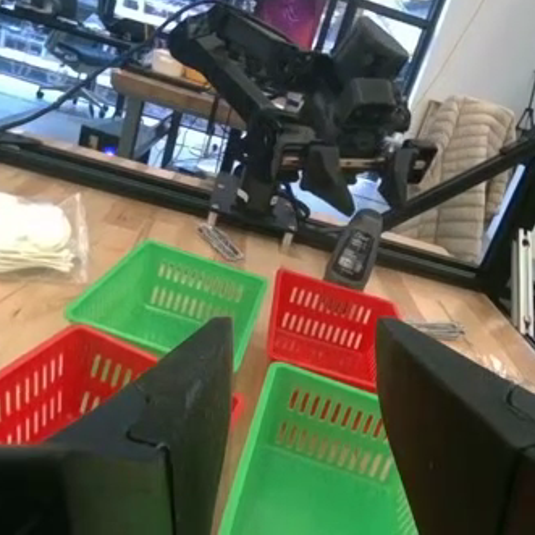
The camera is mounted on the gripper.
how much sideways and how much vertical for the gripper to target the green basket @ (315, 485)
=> right: 2.2cm, then down: 19.5cm
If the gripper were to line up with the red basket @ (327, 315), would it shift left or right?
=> right
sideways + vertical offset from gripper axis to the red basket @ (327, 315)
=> right: 5.0cm, then down: 17.7cm
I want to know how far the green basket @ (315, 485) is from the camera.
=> ~32.5cm
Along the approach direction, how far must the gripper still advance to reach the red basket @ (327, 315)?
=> ~35.6cm
